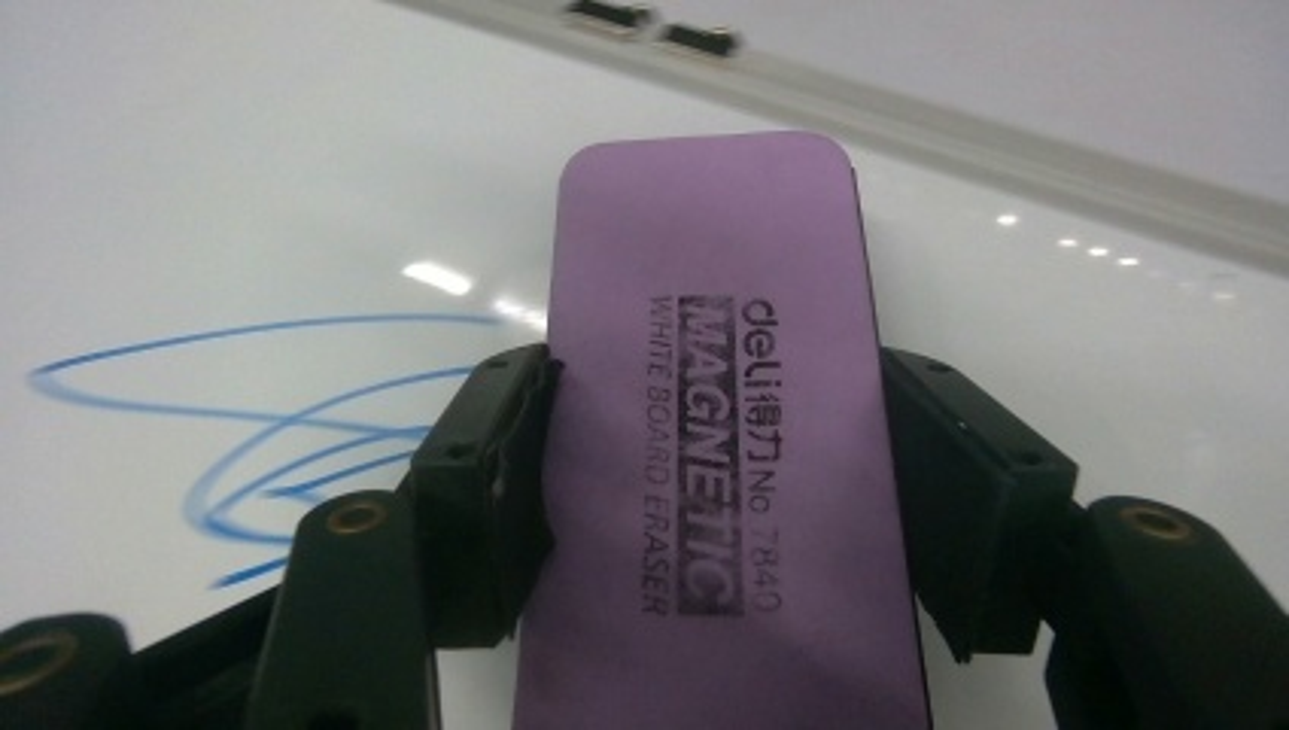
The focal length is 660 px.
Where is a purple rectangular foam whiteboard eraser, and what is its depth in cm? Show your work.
Pixel: (718, 615)
Endpoints: (551, 431), (886, 431)
Size in pixels = 886 − 551 = 335 px
Actual size ≈ 4.4 cm
Distance from the camera = focal length × actual size / size in pixels = 660 × 4.4 / 335 = 8.7 cm
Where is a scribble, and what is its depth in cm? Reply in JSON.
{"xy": [217, 494], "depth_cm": 12.3}
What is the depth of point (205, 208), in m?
0.150
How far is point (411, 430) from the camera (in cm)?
12.7
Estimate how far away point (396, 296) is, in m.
0.139
